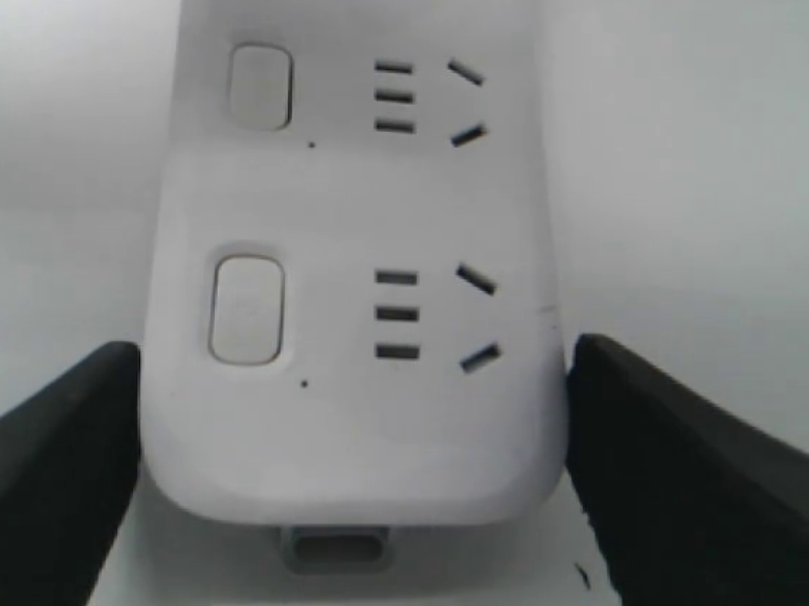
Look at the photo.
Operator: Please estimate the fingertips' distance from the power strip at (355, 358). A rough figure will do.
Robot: 11mm.
